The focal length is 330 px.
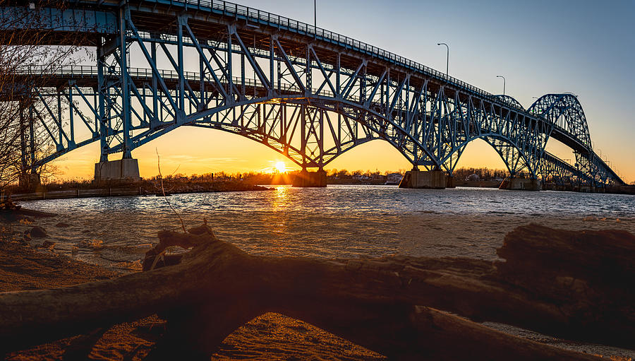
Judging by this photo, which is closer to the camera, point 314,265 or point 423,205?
point 314,265

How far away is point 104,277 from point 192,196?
30.8 metres

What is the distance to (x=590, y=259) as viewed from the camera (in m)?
3.17

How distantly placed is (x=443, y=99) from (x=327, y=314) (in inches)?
2339

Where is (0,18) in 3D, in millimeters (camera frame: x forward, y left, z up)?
(7270, 6883, 3522)

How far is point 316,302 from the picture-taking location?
3.13m

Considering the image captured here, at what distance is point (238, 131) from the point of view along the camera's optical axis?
4056cm

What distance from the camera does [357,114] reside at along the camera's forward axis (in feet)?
155

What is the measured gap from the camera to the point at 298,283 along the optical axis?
3211 mm

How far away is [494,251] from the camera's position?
705 cm

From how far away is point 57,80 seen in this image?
112 ft

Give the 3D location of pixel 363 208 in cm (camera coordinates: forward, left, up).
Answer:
(2025, -275, -171)

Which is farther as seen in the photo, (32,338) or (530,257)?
(530,257)

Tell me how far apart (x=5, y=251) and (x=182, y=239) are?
4603 mm

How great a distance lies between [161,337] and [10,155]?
318 inches

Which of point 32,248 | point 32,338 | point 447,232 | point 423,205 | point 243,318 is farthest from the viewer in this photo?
point 423,205

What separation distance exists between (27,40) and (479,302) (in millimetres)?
10133

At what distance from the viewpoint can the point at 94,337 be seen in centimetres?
277

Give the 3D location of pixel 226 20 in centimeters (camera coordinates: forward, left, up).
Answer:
(3106, 841, 1485)

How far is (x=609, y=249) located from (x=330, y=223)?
972 cm

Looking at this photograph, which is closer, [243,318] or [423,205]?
[243,318]

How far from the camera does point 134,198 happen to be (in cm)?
2633

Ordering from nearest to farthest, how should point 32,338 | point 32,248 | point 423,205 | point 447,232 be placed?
1. point 32,338
2. point 32,248
3. point 447,232
4. point 423,205
